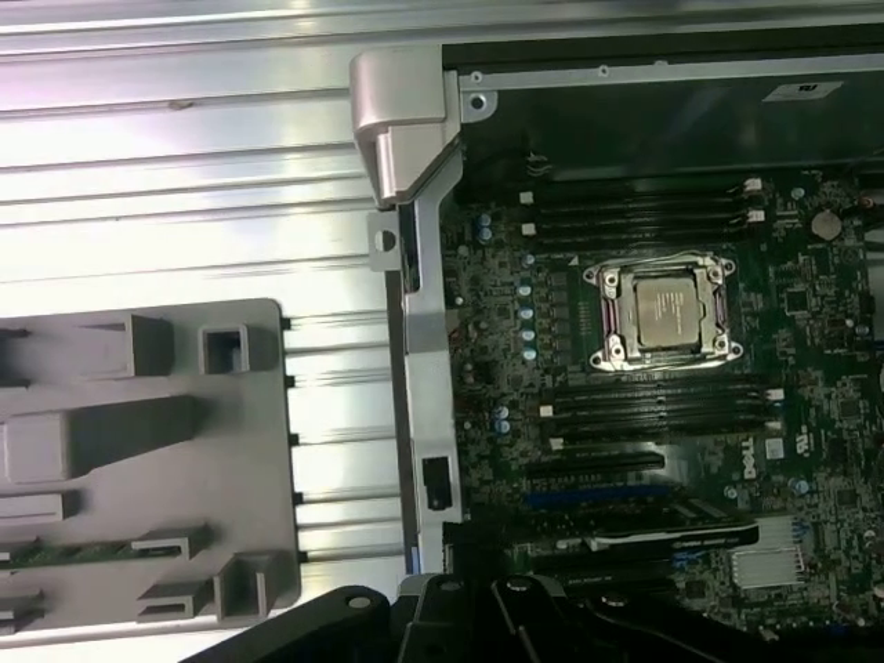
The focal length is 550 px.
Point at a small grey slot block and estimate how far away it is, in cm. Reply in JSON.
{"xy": [163, 601], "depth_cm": 33.7}
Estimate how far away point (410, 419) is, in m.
0.205
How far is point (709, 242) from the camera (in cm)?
36.1
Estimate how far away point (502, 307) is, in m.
0.359
